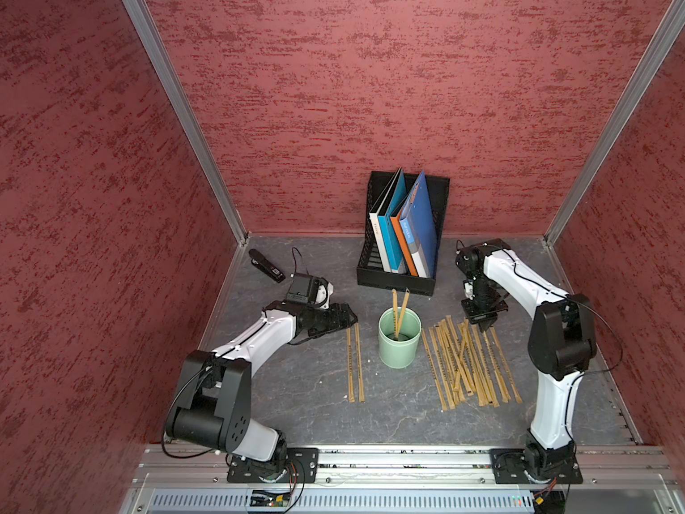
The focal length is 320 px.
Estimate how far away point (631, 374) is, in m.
0.873
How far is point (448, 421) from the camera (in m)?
0.823
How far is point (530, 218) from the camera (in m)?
1.203
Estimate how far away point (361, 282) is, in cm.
107.8
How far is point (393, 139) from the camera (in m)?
0.958
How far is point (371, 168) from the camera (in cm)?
103.4
